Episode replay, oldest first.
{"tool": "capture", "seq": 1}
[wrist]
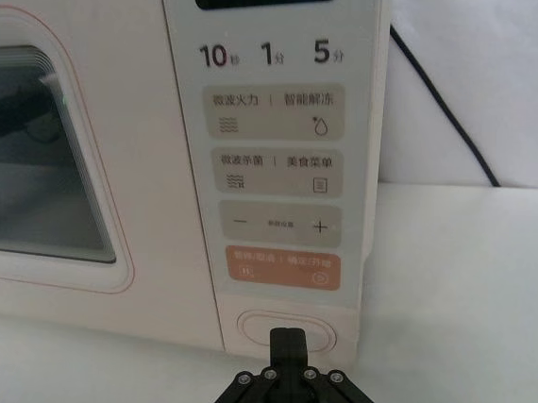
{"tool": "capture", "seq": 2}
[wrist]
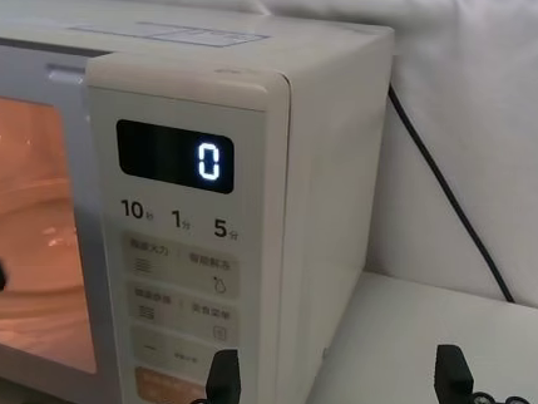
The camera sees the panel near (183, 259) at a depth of 22.1 centimeters.
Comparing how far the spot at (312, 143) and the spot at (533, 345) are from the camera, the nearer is the spot at (312, 143).
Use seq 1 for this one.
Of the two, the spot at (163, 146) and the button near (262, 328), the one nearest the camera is the spot at (163, 146).
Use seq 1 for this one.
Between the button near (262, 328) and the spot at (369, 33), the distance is 16.1 centimeters.
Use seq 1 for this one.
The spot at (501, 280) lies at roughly 29.6 centimeters from the camera.
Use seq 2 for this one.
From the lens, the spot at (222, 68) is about 19.2 centimeters away.
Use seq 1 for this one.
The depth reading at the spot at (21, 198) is 22.3 centimeters.
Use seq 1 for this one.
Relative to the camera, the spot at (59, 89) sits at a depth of 17.7 centimeters.
